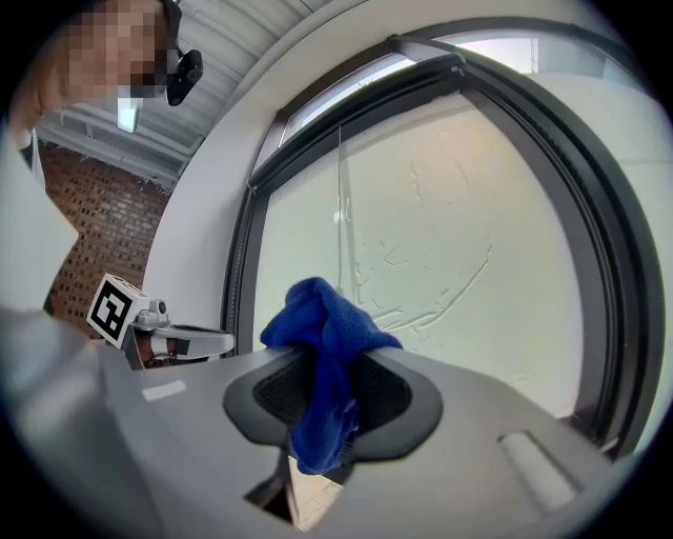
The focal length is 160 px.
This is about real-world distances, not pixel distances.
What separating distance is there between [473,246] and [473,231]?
2.7 centimetres

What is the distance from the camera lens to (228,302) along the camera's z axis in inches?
18.43

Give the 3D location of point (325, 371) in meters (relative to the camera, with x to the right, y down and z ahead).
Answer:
(-0.008, 0.073, 0.097)

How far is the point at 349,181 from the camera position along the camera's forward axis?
390 mm

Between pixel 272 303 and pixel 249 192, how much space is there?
19.48 inches

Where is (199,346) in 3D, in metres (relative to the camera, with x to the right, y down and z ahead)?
(-0.174, 0.103, 0.149)

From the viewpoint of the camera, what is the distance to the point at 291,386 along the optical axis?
7.5 cm

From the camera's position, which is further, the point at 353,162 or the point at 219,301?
the point at 219,301

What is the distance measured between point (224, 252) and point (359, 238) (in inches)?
21.20

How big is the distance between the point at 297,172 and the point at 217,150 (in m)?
0.451

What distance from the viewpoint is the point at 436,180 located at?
25.6 cm

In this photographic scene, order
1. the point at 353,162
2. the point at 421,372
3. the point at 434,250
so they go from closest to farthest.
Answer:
the point at 421,372, the point at 434,250, the point at 353,162

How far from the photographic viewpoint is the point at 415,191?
27.8 centimetres

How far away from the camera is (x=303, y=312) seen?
99 mm

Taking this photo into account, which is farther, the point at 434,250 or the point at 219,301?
the point at 219,301

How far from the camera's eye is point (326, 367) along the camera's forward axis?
0.097 metres

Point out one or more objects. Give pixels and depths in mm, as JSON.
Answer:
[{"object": "cloth", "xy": [324, 336], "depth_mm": 96}]

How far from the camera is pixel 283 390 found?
6.9cm
